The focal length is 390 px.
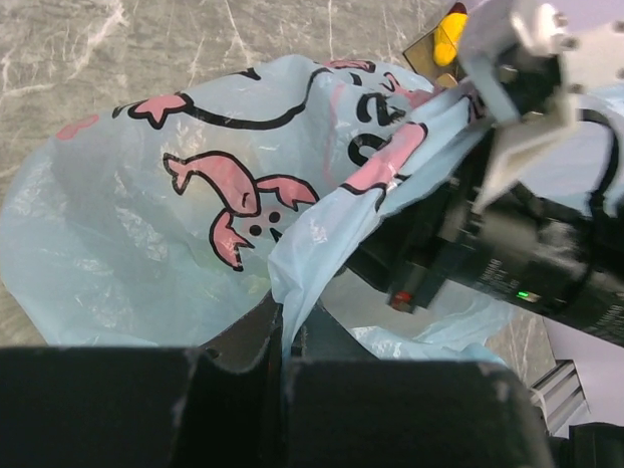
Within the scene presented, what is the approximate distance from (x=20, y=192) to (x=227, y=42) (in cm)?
23.9

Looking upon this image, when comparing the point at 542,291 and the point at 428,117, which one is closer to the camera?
the point at 428,117

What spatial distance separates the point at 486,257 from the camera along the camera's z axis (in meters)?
0.181

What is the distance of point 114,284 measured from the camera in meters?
0.231

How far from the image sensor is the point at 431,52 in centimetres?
65.1

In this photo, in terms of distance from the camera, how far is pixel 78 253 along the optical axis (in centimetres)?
22.6

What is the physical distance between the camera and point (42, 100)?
260 mm

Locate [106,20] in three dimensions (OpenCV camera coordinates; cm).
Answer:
(-16.0, -16.6, 30.4)

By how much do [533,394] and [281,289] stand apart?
24.01 inches

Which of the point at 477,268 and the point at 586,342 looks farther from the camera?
the point at 586,342

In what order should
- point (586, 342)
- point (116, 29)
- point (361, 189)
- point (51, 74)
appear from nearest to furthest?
1. point (361, 189)
2. point (51, 74)
3. point (116, 29)
4. point (586, 342)

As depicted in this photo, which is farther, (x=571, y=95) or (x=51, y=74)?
(x=51, y=74)

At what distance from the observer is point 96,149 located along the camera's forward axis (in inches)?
8.46

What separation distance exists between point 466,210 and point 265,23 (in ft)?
1.141

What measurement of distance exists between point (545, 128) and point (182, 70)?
29.3 cm

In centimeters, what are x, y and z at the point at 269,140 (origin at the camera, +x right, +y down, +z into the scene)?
(-2.0, -4.4, 18.6)

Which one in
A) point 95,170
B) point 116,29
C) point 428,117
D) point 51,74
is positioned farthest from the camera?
point 116,29

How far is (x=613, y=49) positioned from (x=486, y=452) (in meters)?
0.157

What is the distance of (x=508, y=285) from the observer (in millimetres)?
188

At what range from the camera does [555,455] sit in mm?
456

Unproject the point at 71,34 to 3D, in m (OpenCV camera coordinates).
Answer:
(-0.175, -0.145, 0.284)

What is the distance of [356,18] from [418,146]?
482mm

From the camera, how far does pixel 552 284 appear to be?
7.13 inches
